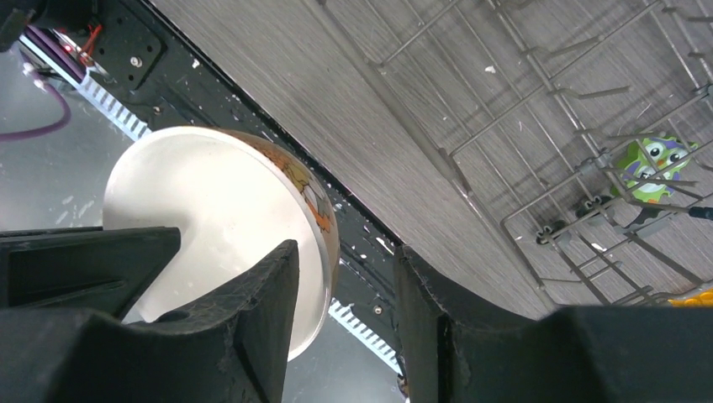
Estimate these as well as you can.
**Between the spot at pixel x=431, y=303 and the green owl toy located at x=652, y=164, which is further from where the shot was taken?**
green owl toy located at x=652, y=164

**Between the spot at pixel x=48, y=118 and the spot at pixel x=23, y=243, which is further from where the shot was taken?**
spot at pixel x=48, y=118

**Between the spot at pixel x=128, y=196 and the spot at pixel x=264, y=23, which is further from where the shot was taken?**
spot at pixel x=264, y=23

